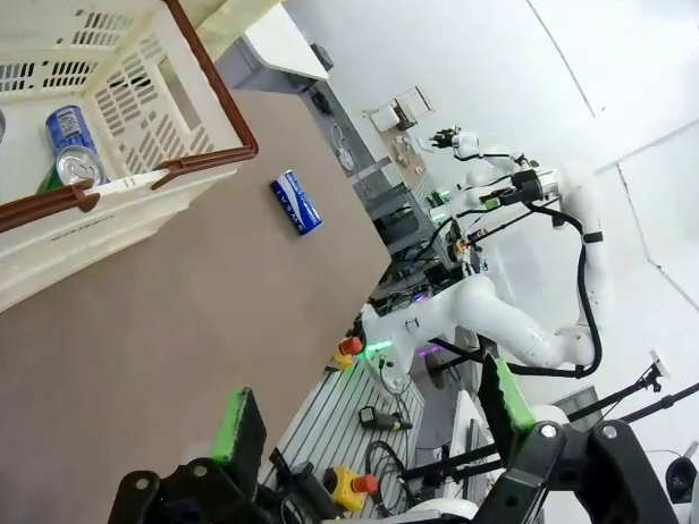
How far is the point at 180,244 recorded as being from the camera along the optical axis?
0.56 m

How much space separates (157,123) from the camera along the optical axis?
0.46m

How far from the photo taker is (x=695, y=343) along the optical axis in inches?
88.57

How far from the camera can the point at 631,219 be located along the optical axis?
11.703 ft

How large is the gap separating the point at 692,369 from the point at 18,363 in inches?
130.10

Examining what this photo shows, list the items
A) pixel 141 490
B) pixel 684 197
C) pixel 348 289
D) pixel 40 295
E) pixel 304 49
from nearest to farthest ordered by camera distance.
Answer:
pixel 141 490
pixel 40 295
pixel 348 289
pixel 304 49
pixel 684 197

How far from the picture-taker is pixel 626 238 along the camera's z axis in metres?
3.65

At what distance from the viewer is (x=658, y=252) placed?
139.06 inches

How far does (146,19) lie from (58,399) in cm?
44.7

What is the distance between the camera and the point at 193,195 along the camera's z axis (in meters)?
0.44

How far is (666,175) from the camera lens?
324.7 cm

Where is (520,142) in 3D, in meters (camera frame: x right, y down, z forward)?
(1.714, -1.212, 3.793)

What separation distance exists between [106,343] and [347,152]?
3804mm

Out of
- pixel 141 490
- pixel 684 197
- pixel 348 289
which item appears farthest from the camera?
pixel 684 197

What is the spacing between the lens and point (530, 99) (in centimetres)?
359.0

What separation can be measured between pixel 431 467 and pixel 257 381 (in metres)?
0.48

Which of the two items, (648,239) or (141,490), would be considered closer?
(141,490)

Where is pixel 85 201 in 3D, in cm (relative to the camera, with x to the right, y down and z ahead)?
(-16.9, -4.0, 22.5)

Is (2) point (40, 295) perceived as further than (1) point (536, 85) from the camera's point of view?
No

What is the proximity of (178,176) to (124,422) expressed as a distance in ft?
0.88

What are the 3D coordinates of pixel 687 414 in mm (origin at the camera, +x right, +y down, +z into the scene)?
(2202, 983, 1898)

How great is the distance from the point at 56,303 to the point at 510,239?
10.262ft
